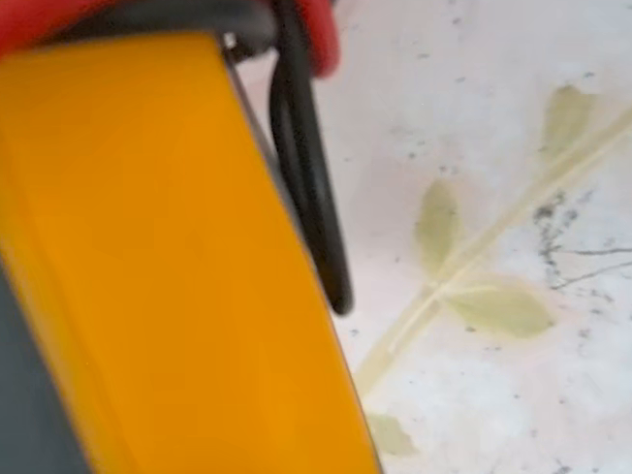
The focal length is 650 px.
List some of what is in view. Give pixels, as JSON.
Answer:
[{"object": "multimeter", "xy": [183, 334]}]

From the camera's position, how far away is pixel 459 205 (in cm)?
19.0

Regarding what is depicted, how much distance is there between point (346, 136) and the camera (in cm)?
19.4

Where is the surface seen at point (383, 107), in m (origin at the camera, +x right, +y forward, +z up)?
(0.019, 0.192, 0.036)

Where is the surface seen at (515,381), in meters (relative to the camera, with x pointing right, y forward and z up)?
(0.056, 0.191, -0.038)

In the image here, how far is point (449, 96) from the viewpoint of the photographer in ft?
0.619

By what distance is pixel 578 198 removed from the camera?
185 millimetres

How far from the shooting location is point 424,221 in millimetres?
192

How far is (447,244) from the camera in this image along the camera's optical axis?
19.1 centimetres

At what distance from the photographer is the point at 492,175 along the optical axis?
0.188 m

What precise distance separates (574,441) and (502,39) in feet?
0.355

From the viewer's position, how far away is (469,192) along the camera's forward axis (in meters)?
0.189
